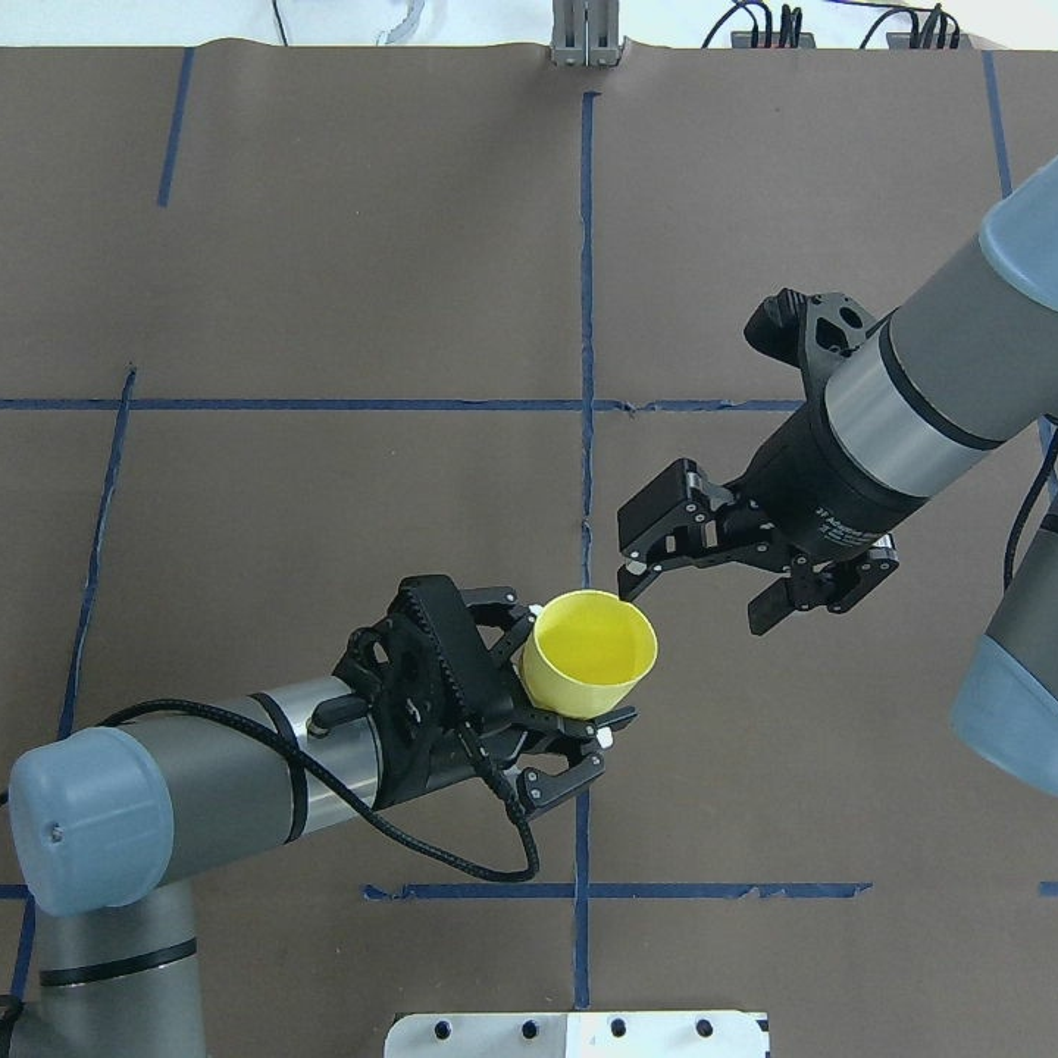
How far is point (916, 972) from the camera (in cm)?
73.9
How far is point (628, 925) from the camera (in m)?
0.745
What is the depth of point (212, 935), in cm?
74.0
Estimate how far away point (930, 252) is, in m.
0.956
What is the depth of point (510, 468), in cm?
87.4
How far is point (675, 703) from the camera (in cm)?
80.7
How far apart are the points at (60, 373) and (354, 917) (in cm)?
53.5
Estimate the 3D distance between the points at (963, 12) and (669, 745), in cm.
91.6
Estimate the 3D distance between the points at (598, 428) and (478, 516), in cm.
12.9
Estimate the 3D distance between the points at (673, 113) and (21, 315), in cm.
64.0
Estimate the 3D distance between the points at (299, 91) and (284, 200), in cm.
13.1
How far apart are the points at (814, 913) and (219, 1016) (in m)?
0.431
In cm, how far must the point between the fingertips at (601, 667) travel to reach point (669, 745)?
17.2
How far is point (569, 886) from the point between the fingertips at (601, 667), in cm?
20.6
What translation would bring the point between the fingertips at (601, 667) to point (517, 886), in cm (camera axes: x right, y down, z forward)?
-6.3, 17.5, 10.4
